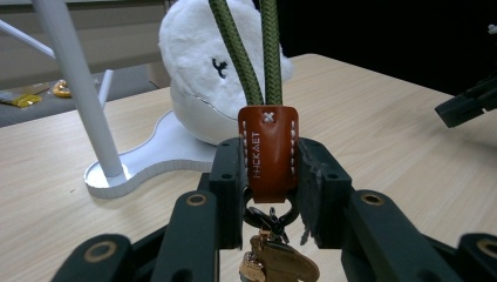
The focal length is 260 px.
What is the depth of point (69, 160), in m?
0.312
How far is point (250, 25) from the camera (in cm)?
28.2
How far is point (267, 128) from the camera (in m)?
0.098
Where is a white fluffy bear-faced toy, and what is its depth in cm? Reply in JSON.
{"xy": [208, 95], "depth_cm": 26.7}
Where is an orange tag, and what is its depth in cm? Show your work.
Pixel: (267, 122)
Endpoints: (267, 106), (272, 202)
Span in the image = sqrt((272 - 267)^2 + (202 - 106)^2) = 96 px
Real span: about 3.8 cm
Depth = focal length * real span / span in the image = 260 * 3.8 / 96 = 10.3 cm
